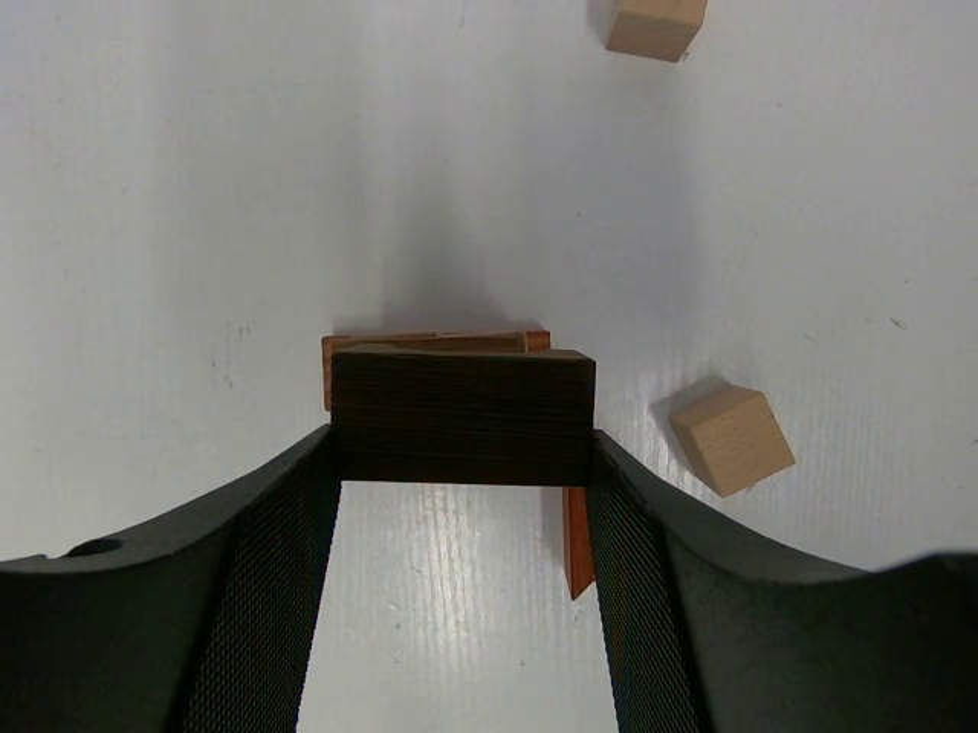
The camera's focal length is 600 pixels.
If they were matching objects, which would take up more pixels in this wrist-camera shot, the dark block at <419, 416> or the tan cube at <731, 435>?
Answer: The dark block.
A laser rangefinder at the camera fires one pulse that strikes both the dark block at <419, 416> and the tan cube at <731, 435>. Does the reflection off the dark block at <419, 416> come back later?
Answer: No.
Suppose the dark block at <419, 416> is rotated so it points at the tan cube at <731, 435>. Does it then point right or left in the camera's view?
Answer: Right.
Suppose the picture is spun 180°: on which side of the tan cube at <731, 435> does the dark block at <419, 416> land, left or right?
Answer: Right.
